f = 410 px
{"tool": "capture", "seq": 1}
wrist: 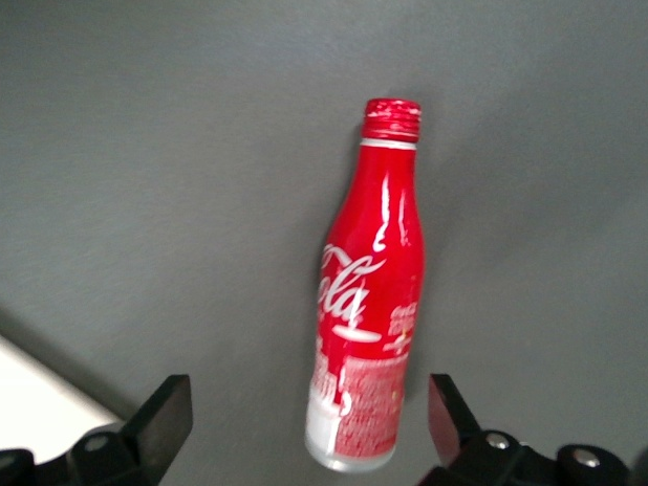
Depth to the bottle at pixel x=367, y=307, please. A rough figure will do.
About 0.17 m from the camera.
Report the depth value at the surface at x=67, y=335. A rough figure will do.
About 0.23 m.
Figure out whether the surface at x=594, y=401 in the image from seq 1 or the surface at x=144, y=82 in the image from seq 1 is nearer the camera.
The closer one is the surface at x=144, y=82 in the image from seq 1.
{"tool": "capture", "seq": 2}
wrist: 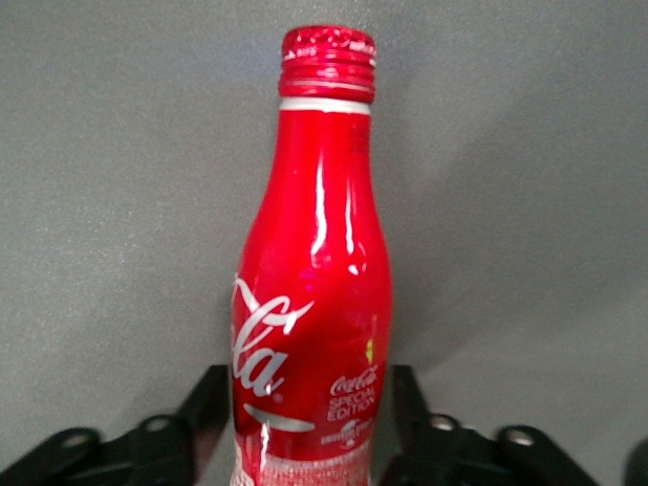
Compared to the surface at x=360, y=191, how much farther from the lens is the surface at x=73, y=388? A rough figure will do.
I'd say 0.05 m.
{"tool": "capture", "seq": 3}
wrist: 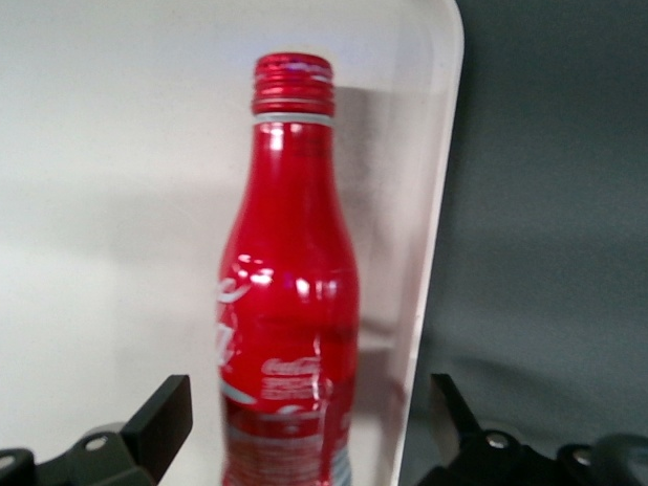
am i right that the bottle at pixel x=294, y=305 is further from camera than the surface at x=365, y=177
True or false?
False
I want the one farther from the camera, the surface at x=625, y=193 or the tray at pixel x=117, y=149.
The tray at pixel x=117, y=149 is further away.
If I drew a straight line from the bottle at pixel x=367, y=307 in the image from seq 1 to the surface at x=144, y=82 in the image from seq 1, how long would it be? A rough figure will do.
Estimated: 0.16 m.
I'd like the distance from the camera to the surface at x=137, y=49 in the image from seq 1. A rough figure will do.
The camera is 0.20 m from the surface at x=137, y=49 in the image from seq 1.
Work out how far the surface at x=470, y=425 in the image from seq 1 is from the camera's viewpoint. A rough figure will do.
Close to 0.11 m.
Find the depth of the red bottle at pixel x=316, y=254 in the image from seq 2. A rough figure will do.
Depth: 0.10 m.
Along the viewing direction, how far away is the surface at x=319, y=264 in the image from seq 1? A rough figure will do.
About 0.23 m.
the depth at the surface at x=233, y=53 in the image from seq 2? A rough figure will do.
Looks like 0.14 m.
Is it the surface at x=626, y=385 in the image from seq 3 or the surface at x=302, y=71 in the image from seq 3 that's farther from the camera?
The surface at x=626, y=385 in the image from seq 3 is further.
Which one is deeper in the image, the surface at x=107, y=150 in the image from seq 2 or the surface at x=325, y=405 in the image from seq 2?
The surface at x=107, y=150 in the image from seq 2 is the more distant one.
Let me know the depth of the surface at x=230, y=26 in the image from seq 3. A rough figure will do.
Close to 0.18 m.
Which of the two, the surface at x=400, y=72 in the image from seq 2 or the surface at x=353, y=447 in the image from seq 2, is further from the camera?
The surface at x=400, y=72 in the image from seq 2, it's more distant.
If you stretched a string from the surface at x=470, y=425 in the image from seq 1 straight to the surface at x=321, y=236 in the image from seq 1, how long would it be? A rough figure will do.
The distance is about 0.14 m.
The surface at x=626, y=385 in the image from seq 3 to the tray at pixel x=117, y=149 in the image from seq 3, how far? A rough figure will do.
Estimated: 0.26 m.
